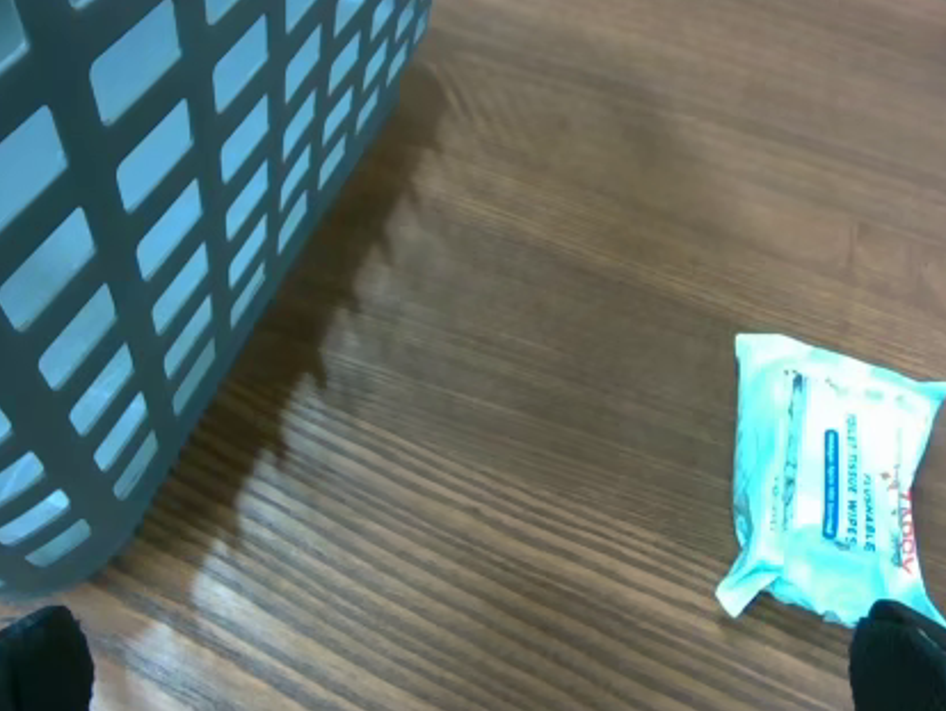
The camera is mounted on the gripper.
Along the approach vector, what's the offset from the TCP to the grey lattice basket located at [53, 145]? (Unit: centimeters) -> About 6.1 centimeters along the axis.
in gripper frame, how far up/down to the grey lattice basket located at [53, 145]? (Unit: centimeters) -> Go 5.3 centimeters up.
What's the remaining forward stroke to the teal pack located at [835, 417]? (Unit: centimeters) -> 17.3 centimeters.
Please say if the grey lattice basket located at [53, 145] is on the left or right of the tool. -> My answer: left.
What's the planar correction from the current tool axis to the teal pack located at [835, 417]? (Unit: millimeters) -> Go 136 millimeters right and 61 millimeters down.
